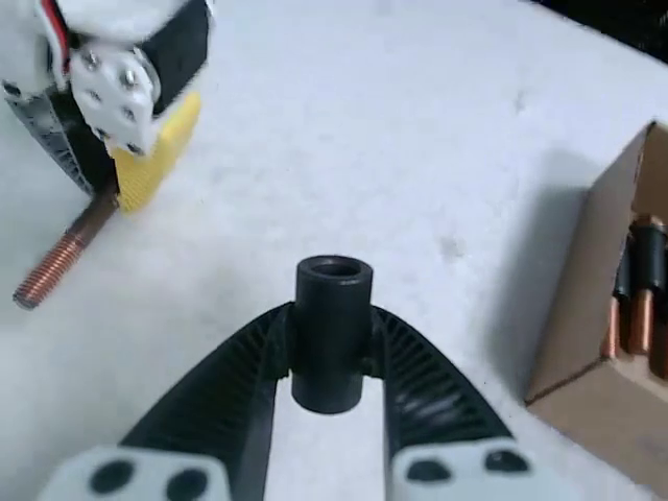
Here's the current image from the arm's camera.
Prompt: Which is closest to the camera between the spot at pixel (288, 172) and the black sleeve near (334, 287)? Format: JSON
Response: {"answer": "black sleeve near (334, 287)"}

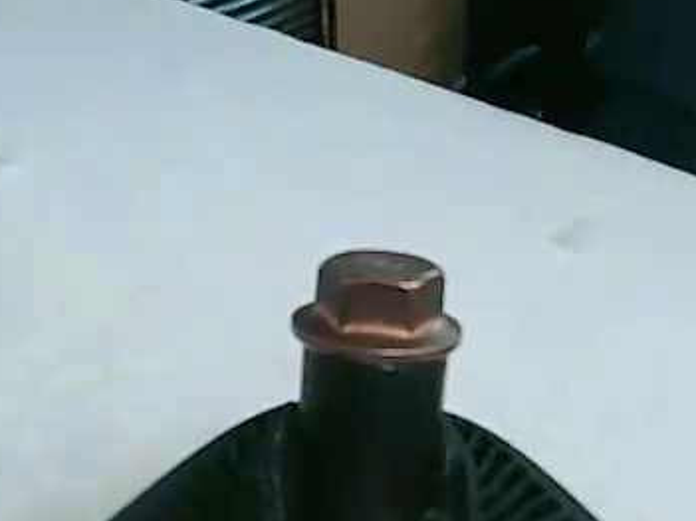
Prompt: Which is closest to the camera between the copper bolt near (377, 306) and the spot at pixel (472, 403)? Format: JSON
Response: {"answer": "copper bolt near (377, 306)"}

